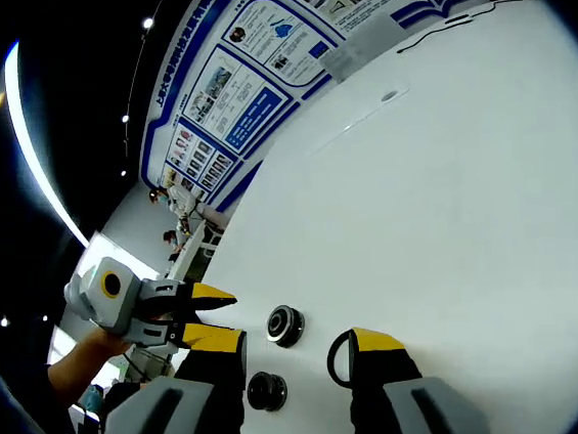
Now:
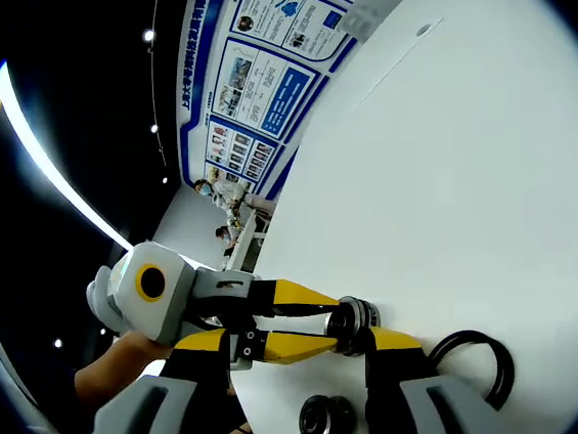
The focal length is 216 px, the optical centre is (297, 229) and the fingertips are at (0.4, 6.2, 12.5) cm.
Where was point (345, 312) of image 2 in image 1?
[282, 314]
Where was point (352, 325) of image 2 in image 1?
[284, 326]
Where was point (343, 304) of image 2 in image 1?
[279, 310]
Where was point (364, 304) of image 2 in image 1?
[294, 312]
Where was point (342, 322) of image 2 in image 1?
[280, 321]
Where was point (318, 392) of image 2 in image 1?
[262, 370]
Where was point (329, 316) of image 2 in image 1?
[271, 317]
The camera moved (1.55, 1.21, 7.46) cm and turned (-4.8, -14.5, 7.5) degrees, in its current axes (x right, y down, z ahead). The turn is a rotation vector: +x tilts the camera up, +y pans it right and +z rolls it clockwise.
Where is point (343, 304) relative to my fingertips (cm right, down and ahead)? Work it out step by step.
Match in image 1: (279, 310)
Lens distortion: too large to triangulate
Depth by eye ≈ 14.0 cm
Right of the camera ≈ 3.1 cm
Down from the camera ≈ 5.1 cm
From the fingertips = (right, down, depth) - fingertips = (3.1, 5.1, 14.0) - (0.4, 6.2, 12.5) = (2.7, -1.1, 1.5) cm
Is that point where the fingertips would close? maybe
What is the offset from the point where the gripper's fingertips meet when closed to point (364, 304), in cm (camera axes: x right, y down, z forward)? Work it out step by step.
Match in image 1: (294, 312)
Lens distortion: small
Without the rotation = (294, 312) rotated by (4.8, 14.5, -7.5) degrees = (359, 290)
Parallax in y = 290 - 304 = -14 px
Pixels from centre = 290 - 229 = 61 px
Depth = (focal length · move down - pixels from centre · move ahead) / parallax = (216 · 1.21 - 61 · 7.46) / (-14) = (261.36 - 455.06) / (-14) = -193.7 / (-14) = 13.8 cm
Right of the camera ≈ 4.7 cm
Down from the camera ≈ 5.2 cm
From the fingertips = (right, down, depth) - fingertips = (4.7, 5.2, 13.8) - (0.4, 6.2, 12.5) = (4.3, -1.0, 1.3) cm
Is that point where the fingertips would close? maybe
